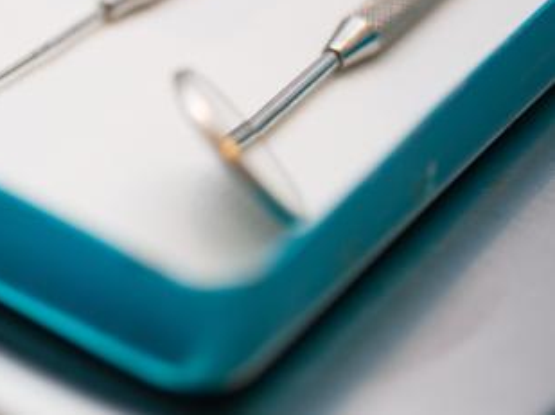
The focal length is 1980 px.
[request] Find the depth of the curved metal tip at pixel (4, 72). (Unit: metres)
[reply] about 0.262 metres
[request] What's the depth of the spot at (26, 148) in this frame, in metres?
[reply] about 0.251 metres
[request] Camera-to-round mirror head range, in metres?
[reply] about 0.224 metres
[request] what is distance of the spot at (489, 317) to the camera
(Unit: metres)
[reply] about 0.243 metres
